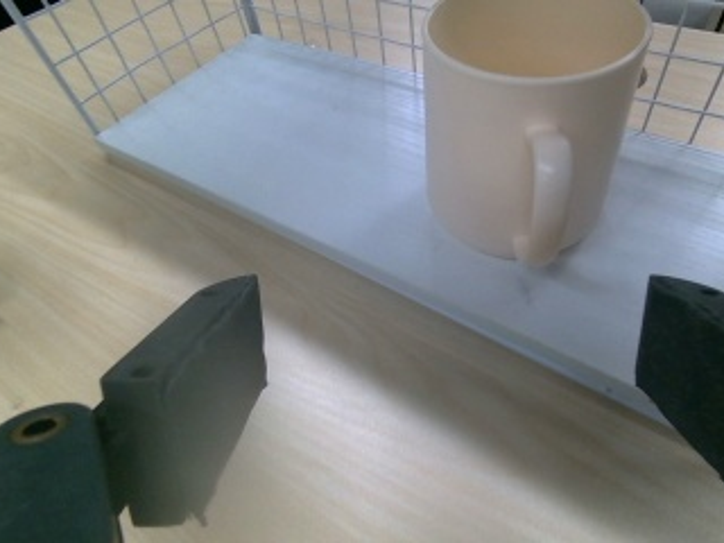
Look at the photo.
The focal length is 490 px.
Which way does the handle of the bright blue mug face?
The mug is actually a pale cream or beige colour, and its handle faces towards you.
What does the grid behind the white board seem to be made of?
It seems to be made of thin metal wire.
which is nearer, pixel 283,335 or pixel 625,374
pixel 625,374
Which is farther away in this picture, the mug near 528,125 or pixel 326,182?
pixel 326,182
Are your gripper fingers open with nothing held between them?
Yes, they're open and empty.
